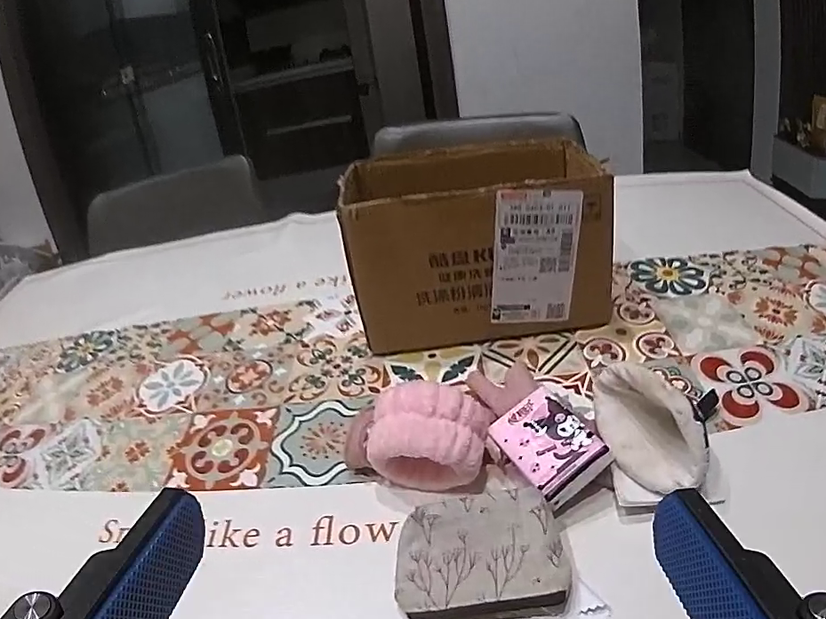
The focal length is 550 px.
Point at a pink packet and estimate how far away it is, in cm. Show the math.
Location: (549, 447)
Edge pixels: (521, 473), (583, 414)
Apparent span = √((583 − 521)² + (473 − 414)²) = 86 px
Actual span ≈ 5.6 cm
Depth = focal length × actual span / apparent span = 550 × 5.6 / 86 = 35.8 cm
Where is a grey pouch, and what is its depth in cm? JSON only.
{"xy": [482, 560], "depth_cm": 29.9}
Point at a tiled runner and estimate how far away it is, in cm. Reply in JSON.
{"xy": [124, 409], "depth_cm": 49.7}
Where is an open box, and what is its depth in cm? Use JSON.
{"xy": [480, 249], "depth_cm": 45.3}
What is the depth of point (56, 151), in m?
1.643
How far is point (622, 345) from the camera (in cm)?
47.7
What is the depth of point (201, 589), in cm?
31.8
